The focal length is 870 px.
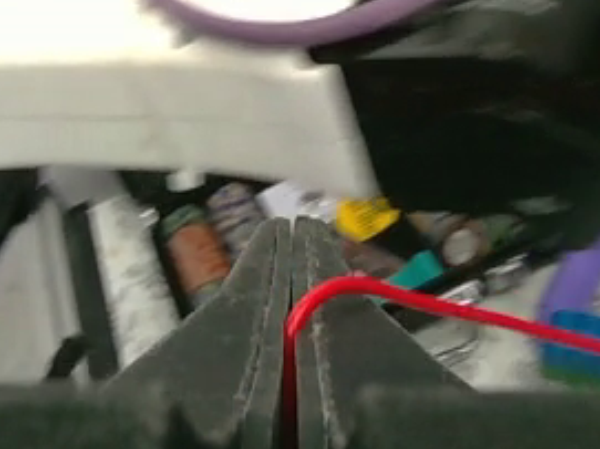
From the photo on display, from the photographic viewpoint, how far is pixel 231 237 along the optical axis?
2.388 feet

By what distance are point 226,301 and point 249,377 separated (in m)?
0.023

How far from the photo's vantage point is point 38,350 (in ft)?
1.701

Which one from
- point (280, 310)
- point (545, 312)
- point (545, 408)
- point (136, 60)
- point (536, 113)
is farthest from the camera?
point (545, 312)

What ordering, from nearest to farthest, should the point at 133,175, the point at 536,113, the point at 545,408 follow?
the point at 545,408
the point at 536,113
the point at 133,175

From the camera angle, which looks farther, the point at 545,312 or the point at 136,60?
the point at 545,312

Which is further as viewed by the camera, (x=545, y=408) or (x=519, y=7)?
(x=519, y=7)

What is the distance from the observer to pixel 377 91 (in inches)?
8.30

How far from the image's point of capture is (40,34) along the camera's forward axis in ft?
0.834

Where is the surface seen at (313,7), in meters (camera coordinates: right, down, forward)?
(0.003, -0.056, 0.220)

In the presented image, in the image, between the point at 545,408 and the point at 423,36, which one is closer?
the point at 545,408

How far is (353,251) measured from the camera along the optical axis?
711mm

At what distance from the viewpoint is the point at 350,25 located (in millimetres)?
206

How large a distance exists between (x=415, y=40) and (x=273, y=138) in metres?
0.056

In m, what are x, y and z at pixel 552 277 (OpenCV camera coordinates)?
(0.193, 0.040, 0.673)

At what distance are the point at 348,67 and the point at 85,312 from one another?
0.612 m

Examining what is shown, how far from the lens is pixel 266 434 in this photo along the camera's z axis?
0.067m

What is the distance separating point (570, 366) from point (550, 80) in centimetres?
39.5

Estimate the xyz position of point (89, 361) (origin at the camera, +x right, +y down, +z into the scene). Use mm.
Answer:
(-175, 113, 740)

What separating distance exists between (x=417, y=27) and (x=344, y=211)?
515 millimetres

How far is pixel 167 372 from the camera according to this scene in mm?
84

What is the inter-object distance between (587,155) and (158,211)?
599 mm

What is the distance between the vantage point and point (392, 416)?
35 mm
